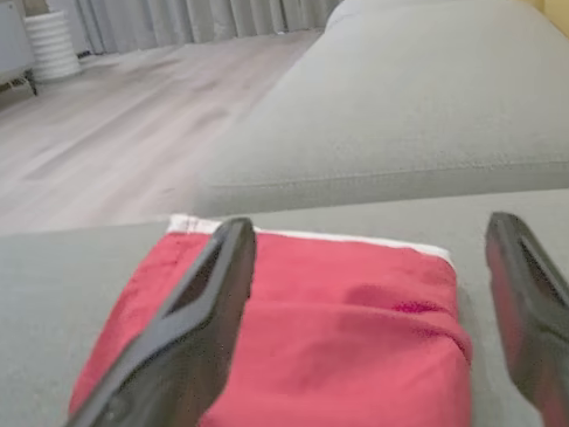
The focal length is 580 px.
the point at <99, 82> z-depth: 314.0 centimetres
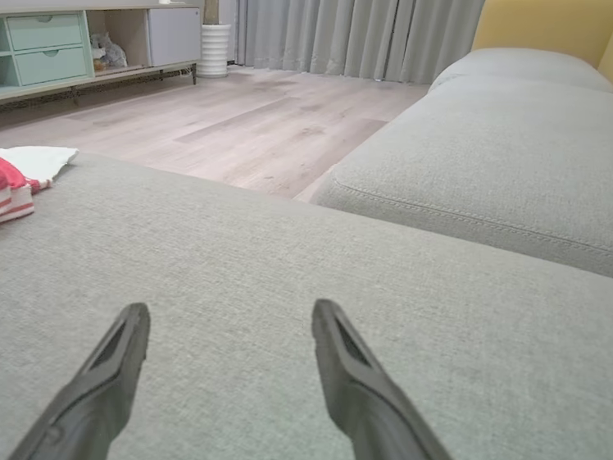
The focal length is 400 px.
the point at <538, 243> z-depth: 48.4 centimetres
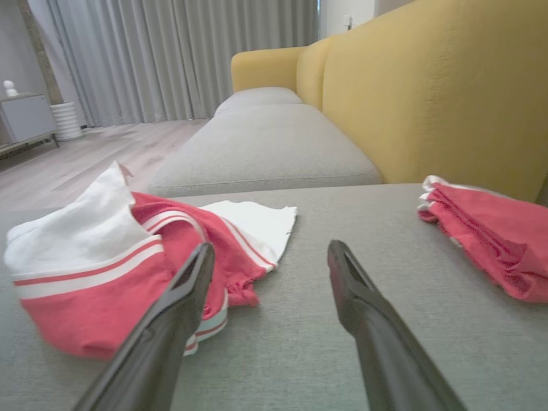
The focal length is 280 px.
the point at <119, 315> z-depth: 16.5 centimetres
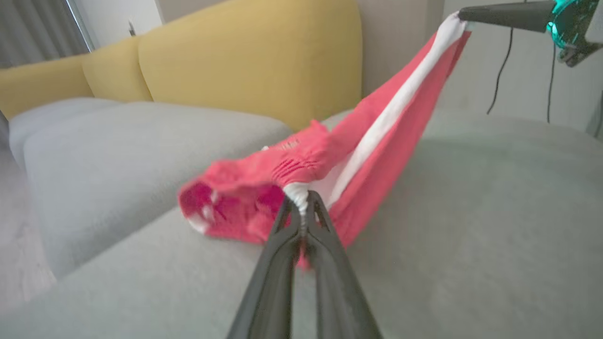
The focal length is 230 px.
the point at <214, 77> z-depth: 82.8 centimetres
